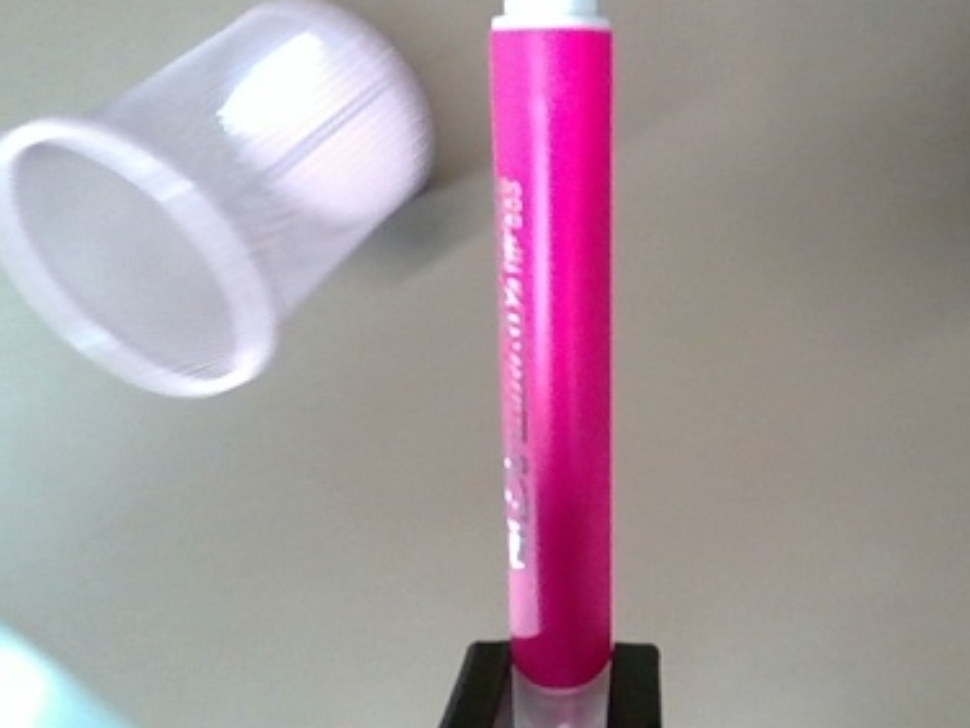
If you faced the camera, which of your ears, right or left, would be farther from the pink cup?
left

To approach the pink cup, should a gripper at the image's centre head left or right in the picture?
left

